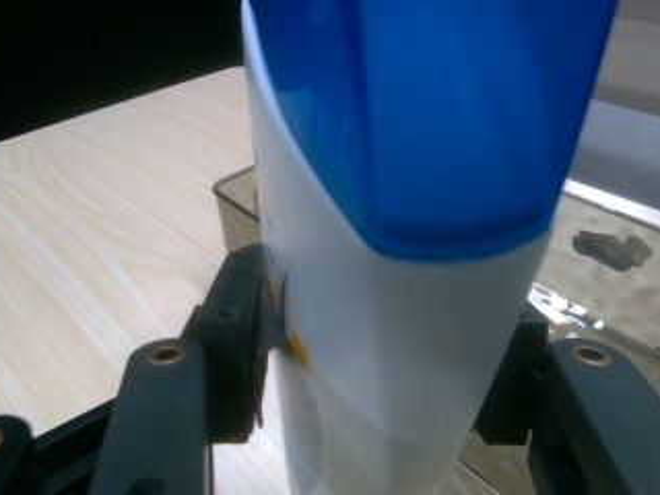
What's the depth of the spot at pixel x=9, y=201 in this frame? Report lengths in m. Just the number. 0.391
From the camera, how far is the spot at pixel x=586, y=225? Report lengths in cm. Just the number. 29.5
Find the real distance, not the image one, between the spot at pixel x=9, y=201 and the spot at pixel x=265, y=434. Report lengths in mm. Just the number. 332
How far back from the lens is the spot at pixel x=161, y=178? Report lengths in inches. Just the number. 16.9
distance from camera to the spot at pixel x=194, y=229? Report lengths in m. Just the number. 0.369
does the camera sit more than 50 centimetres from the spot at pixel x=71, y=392 no
